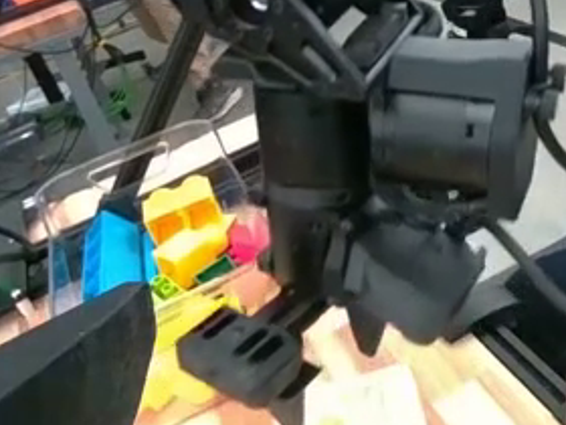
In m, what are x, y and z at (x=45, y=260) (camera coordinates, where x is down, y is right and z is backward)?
(0.047, -0.237, -0.680)

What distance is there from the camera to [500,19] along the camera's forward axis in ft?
2.310

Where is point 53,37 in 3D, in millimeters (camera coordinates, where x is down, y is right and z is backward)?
(-458, -595, -1754)

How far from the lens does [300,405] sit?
0.358m

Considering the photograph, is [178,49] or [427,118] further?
[178,49]

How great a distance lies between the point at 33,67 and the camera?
9.352ft

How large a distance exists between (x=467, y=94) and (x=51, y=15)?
170.8 centimetres

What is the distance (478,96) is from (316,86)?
6.6 centimetres

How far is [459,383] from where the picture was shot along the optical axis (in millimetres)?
424

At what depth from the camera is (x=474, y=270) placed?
30.9 cm

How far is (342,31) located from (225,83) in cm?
7.1

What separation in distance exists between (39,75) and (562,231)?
2213 millimetres

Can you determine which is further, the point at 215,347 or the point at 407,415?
the point at 407,415

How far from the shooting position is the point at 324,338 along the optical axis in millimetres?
497

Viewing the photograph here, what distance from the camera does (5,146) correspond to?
2.727 metres

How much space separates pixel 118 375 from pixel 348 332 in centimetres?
41.2

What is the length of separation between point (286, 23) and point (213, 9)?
0.035 meters

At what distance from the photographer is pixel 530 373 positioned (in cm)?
41.3

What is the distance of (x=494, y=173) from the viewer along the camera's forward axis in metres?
0.263

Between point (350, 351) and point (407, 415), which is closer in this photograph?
point (407, 415)

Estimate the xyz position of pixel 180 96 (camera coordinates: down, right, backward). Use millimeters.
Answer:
(-114, -99, -653)

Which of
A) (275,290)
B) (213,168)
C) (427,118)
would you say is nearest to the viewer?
(427,118)

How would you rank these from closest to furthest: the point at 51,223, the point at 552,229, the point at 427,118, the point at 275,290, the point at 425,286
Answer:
the point at 427,118 → the point at 425,286 → the point at 275,290 → the point at 51,223 → the point at 552,229
